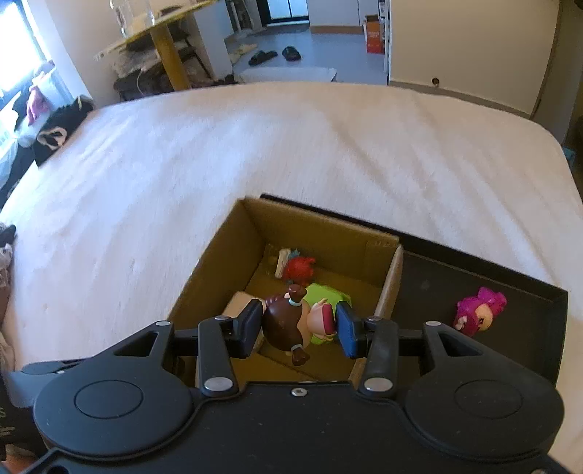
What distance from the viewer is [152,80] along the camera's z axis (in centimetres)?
114.4

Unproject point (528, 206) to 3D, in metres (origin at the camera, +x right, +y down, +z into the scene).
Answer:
(0.362, -0.054, 0.312)

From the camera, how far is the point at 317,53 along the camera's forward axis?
5.929ft

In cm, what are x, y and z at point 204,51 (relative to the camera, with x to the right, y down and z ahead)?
(-61.4, -123.5, 137.1)

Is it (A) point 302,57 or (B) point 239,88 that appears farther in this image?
(A) point 302,57

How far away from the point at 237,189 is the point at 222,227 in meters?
0.18

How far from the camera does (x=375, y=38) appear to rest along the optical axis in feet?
5.19

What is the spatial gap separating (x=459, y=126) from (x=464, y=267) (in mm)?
318

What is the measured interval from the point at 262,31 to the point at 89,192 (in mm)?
2980

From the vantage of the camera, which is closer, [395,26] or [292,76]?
[395,26]

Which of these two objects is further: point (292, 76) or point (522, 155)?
point (292, 76)

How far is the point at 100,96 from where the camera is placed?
3.738 feet

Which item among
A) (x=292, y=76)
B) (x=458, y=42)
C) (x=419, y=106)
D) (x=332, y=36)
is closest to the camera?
(x=419, y=106)

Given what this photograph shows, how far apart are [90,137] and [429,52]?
161.8cm

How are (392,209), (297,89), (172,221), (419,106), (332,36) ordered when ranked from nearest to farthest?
1. (392,209)
2. (172,221)
3. (419,106)
4. (297,89)
5. (332,36)

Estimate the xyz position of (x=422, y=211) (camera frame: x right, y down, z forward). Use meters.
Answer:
(0.169, -0.040, 0.343)

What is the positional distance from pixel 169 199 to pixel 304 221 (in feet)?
0.97

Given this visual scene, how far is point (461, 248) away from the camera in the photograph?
0.998 feet

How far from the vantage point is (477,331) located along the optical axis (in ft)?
0.78

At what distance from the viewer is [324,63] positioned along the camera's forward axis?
1.67 metres

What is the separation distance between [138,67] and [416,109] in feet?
5.04

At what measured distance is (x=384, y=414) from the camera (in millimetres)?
46

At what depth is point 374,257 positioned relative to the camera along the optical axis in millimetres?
233
